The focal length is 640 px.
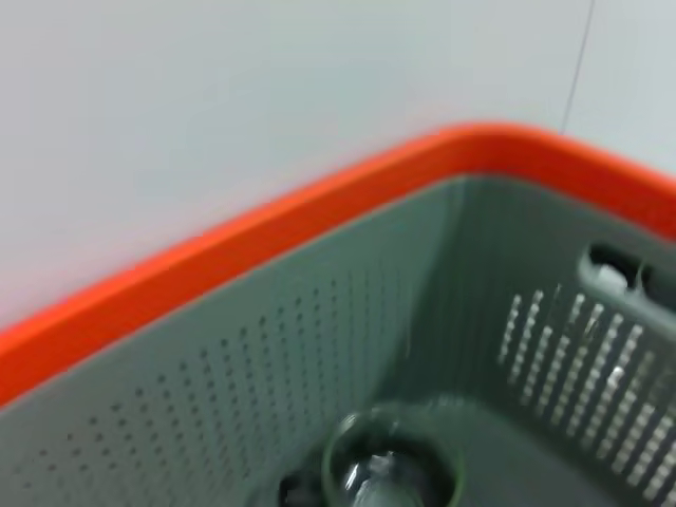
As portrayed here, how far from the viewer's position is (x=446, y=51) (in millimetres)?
292

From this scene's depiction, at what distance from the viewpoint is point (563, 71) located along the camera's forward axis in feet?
1.194

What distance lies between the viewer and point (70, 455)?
255mm

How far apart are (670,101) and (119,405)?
447mm

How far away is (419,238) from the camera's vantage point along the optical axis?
1.081ft

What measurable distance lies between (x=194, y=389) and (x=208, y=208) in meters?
0.083

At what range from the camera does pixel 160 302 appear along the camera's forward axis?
0.250m

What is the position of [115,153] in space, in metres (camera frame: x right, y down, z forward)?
(-0.072, -0.035, 0.217)

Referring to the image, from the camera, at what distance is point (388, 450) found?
0.370 meters

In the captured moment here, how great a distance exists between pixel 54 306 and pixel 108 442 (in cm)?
6.9

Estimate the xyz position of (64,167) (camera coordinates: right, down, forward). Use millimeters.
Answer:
(-86, -29, 208)

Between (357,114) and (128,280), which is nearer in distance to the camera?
(128,280)

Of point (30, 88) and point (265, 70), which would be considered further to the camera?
point (265, 70)

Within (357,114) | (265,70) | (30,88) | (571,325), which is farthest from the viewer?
(571,325)

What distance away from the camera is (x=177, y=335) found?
261 mm

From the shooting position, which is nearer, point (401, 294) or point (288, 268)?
point (288, 268)

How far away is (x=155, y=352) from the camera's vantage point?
25.7 cm

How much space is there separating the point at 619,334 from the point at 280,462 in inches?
7.53

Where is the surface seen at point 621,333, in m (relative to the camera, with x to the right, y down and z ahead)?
(0.143, 0.037, 0.320)

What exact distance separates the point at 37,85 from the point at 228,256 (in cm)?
9.7

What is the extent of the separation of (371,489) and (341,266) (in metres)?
0.140

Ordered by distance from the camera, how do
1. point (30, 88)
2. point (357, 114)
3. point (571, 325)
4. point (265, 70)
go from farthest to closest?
point (571, 325), point (357, 114), point (265, 70), point (30, 88)

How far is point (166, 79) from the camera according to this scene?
0.699ft
